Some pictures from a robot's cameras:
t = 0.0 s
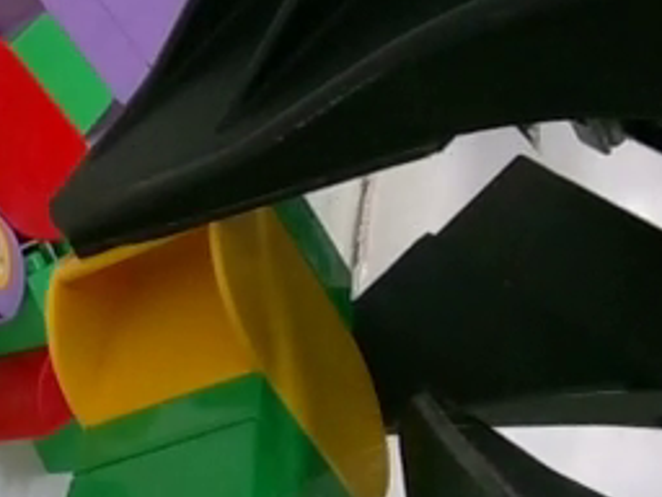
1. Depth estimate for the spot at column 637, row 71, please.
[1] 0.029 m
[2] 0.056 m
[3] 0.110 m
[3] 0.110 m
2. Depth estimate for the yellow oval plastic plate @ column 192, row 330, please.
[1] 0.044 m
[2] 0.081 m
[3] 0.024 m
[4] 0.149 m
[4] 0.149 m
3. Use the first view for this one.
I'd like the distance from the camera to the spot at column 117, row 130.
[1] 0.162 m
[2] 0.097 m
[1] 0.162 m
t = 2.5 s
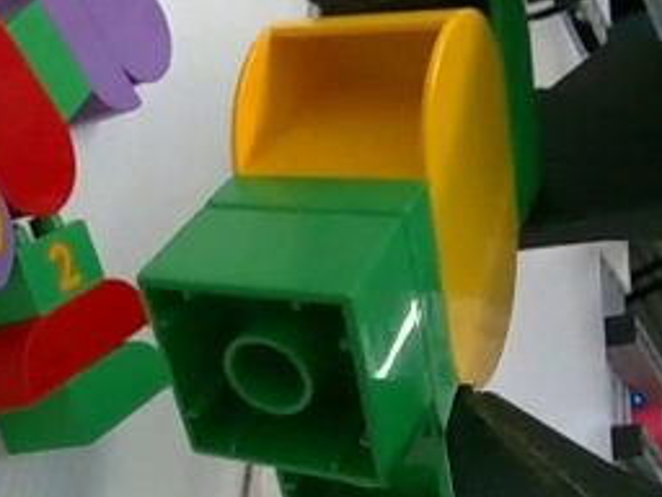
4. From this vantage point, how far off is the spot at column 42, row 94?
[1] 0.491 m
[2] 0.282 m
[2] 0.282 m
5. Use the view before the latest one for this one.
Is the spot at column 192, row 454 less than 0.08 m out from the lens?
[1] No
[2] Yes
[1] No
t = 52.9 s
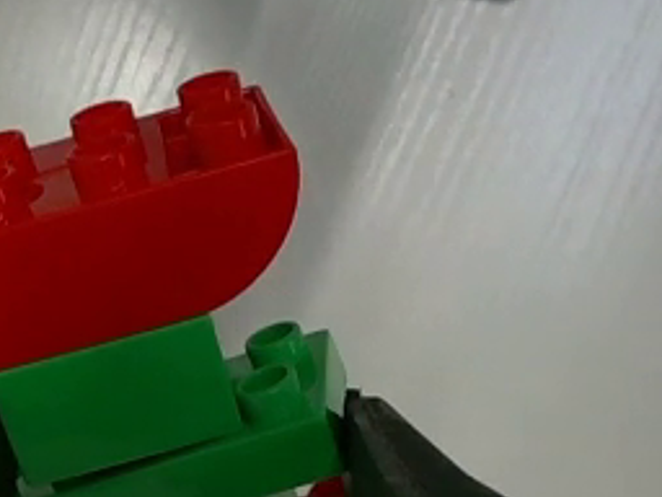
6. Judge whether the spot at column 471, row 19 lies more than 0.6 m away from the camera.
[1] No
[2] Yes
[1] No
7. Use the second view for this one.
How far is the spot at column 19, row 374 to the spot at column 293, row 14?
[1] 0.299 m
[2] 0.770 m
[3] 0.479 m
[1] 0.299 m
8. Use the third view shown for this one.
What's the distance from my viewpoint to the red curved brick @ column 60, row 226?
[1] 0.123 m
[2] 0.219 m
[1] 0.123 m
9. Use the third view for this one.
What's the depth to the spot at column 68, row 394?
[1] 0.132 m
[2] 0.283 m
[1] 0.132 m
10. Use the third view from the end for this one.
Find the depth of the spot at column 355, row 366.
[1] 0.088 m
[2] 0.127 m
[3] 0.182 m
[3] 0.182 m
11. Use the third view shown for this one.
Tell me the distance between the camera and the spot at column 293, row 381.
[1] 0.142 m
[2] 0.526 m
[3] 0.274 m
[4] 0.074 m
[1] 0.142 m
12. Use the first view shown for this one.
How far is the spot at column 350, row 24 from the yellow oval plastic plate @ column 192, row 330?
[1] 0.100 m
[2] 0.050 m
[2] 0.050 m
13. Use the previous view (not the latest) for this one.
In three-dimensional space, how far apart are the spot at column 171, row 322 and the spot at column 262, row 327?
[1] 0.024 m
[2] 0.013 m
[2] 0.013 m
